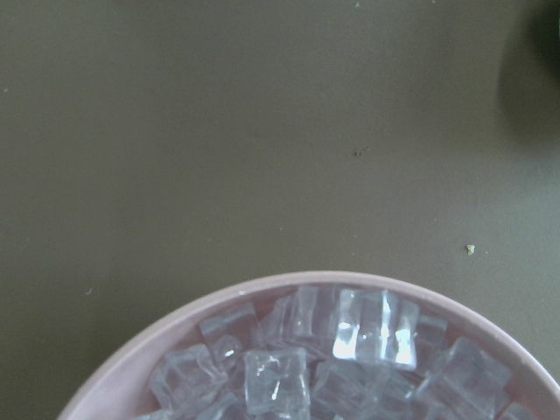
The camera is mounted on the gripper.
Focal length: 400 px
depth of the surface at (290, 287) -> about 18.3 centimeters
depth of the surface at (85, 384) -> about 22.0 centimeters
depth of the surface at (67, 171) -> about 22.8 centimeters
